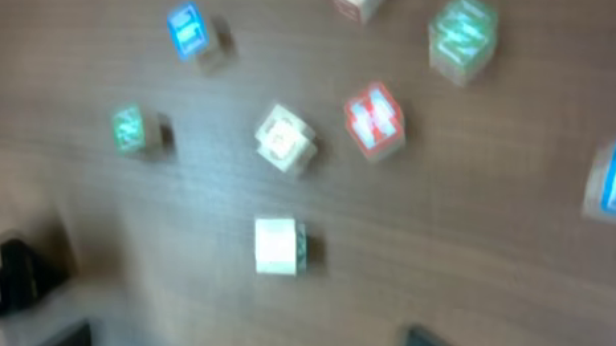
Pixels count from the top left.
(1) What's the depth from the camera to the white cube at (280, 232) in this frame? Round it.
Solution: 12 inches.
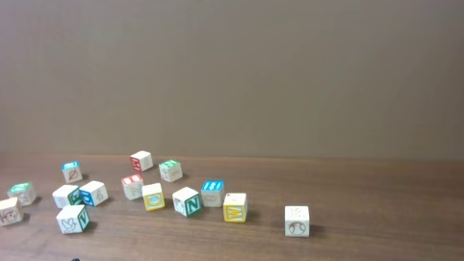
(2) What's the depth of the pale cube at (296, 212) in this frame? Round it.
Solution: 16 inches.
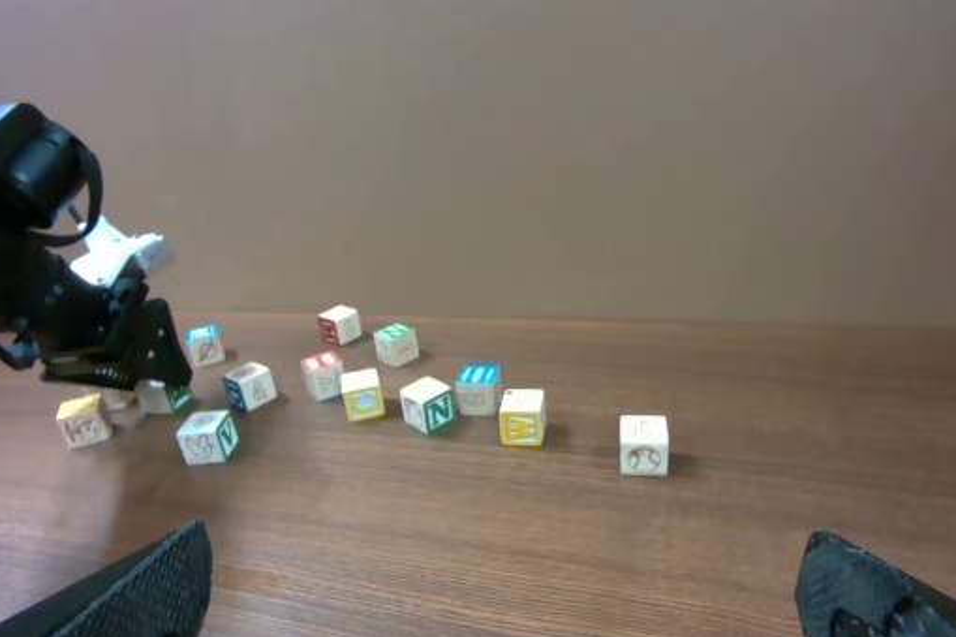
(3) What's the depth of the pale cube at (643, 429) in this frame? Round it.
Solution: 16 inches.
